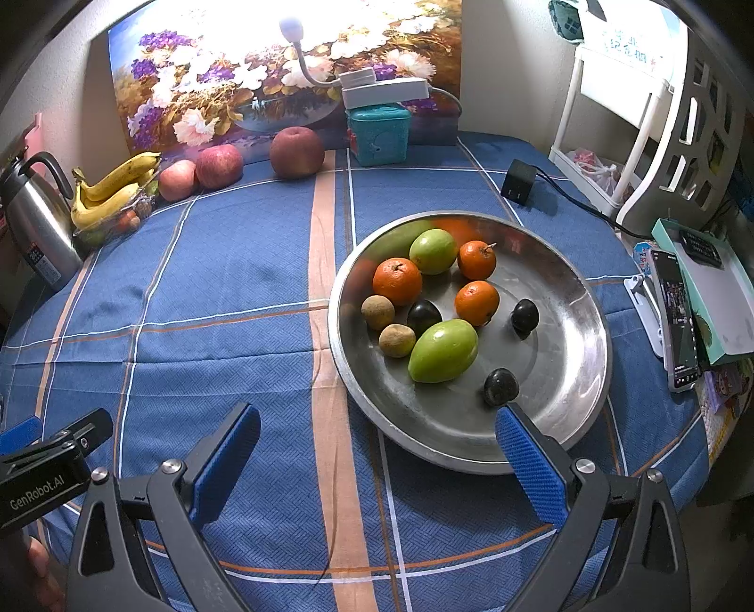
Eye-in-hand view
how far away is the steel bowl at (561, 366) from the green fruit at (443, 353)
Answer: 11.7 centimetres
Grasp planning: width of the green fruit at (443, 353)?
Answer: 4.8 centimetres
